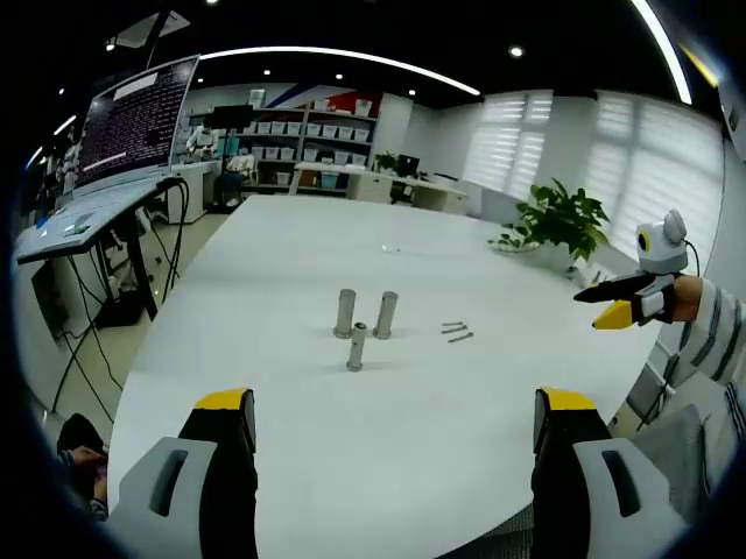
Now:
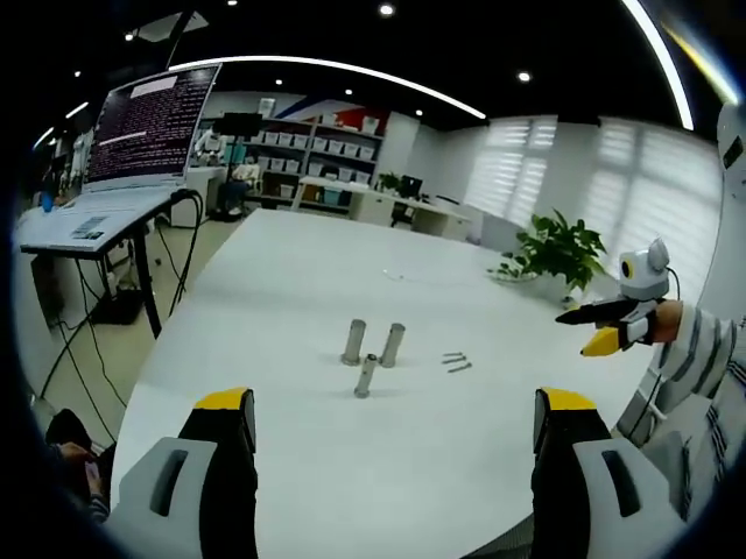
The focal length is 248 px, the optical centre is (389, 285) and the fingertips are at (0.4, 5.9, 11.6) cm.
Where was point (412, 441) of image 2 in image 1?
[407, 417]
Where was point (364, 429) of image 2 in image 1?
[356, 403]
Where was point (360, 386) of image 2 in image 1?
[352, 358]
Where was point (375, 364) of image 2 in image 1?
[366, 334]
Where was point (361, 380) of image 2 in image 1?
[352, 352]
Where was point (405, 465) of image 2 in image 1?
[399, 442]
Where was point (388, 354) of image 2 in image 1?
[382, 324]
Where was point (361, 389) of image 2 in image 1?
[354, 362]
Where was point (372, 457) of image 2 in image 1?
[364, 433]
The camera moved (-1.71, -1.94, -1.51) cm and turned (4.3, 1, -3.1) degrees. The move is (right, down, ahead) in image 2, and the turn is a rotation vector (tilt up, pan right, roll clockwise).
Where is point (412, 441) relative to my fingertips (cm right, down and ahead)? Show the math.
In image 1: (407, 417)
Lens distortion: too large to triangulate
Depth ≈ 23.6 cm
Right of the camera ≈ 2.5 cm
Down from the camera ≈ 17.4 cm
Offset = (right, down, depth) - fingertips = (2.5, 17.4, 23.6) - (0.4, 5.9, 11.6) = (2.1, 11.5, 12.0) cm
Would closing now pinch that exact spot? no
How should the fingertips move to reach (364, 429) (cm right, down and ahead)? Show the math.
In image 1: (356, 403)
Lens distortion: noticeable, but triangulation still works here
With the camera's turn undone = (356, 403) rotated by (-4.3, -1, 3.1) degrees = (343, 425)
Parallax in x = 343 - 364 = -21 px
Pixels from centre = 343 - 389 = -46 px
Depth = (focal length · move right - pixels from centre · move ahead) / parallax = (248 · (-1.71) - (-46) · (-1.51)) / (-21) = (-424.08 - 69.46) / (-21) = -493.54 / (-21) = 23.5 cm
Right of the camera ≈ -2.8 cm
Down from the camera ≈ 15.5 cm
Offset = (right, down, depth) - fingertips = (-2.8, 15.5, 23.5) - (0.4, 5.9, 11.6) = (-3.2, 9.6, 11.9) cm
Would closing now pinch that exact spot? no
